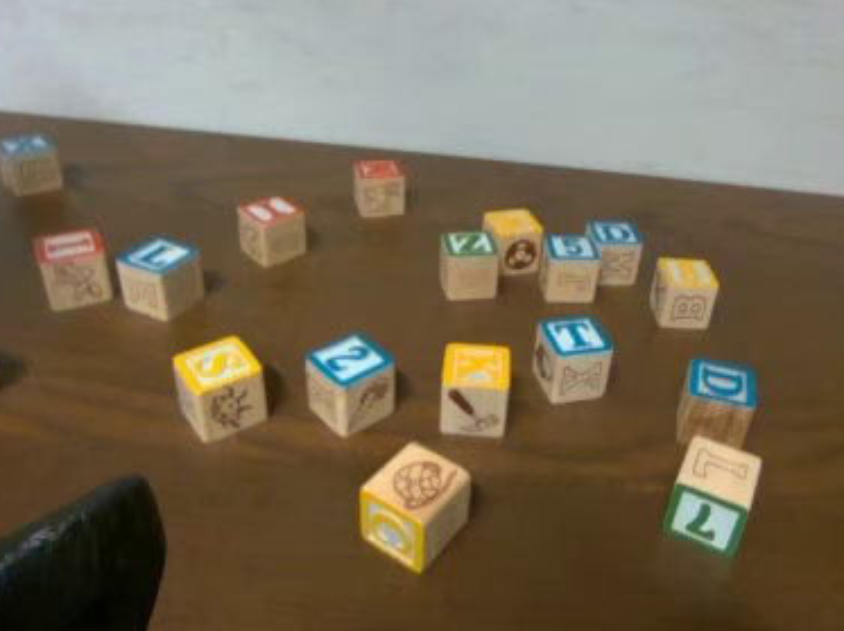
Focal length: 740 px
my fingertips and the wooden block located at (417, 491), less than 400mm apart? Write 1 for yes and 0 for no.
1
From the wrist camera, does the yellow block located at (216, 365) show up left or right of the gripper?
left
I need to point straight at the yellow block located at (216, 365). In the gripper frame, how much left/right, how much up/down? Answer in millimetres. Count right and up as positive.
(-134, -96)
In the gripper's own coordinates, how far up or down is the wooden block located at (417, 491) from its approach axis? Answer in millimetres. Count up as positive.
-114
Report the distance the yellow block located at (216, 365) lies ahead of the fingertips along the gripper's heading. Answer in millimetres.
199
